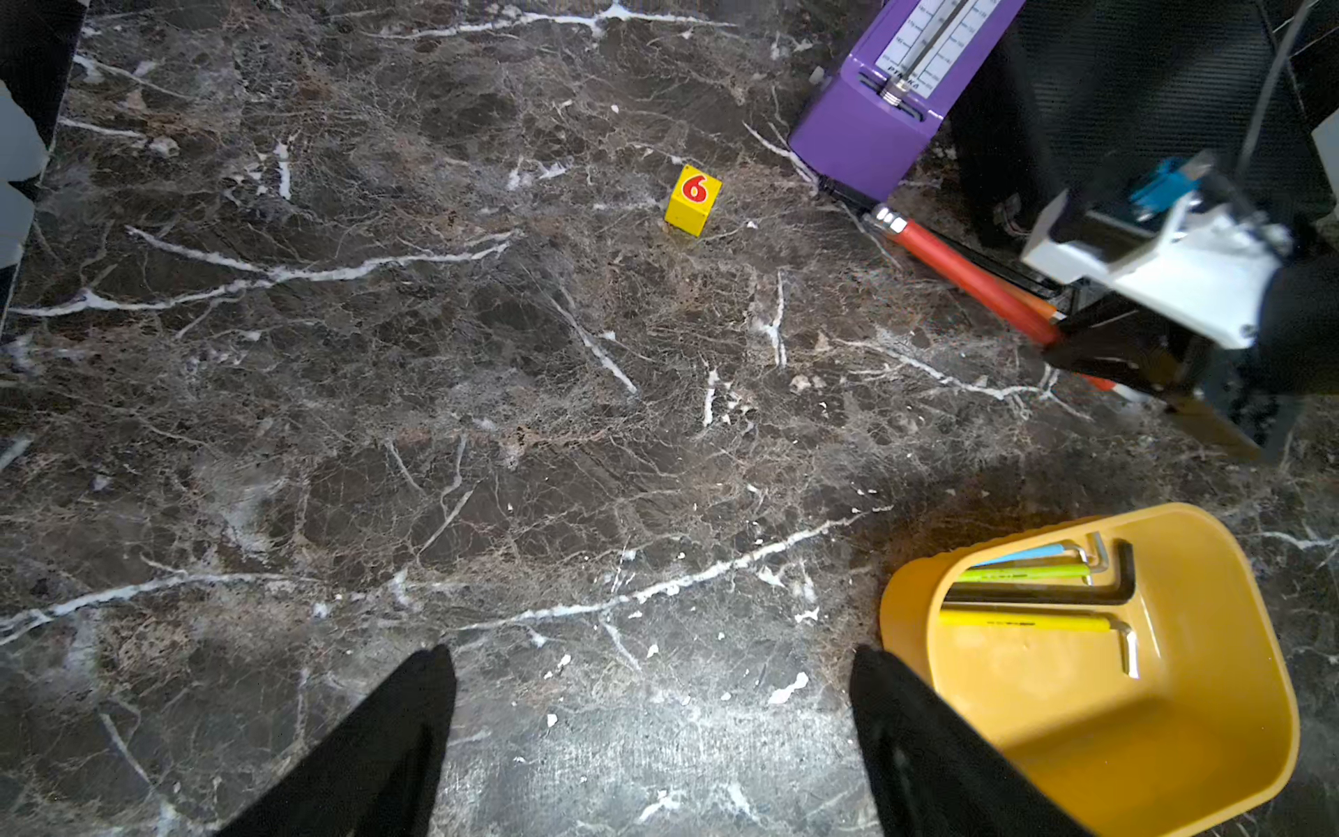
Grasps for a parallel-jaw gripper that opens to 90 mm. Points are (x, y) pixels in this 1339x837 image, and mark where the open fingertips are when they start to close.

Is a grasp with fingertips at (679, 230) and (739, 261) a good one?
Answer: No

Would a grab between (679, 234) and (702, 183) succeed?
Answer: Yes

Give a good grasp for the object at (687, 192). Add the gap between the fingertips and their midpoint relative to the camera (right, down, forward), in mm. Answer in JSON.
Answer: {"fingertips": [[659, 192], [719, 224]], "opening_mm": 50, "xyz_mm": [22, -139, 353]}

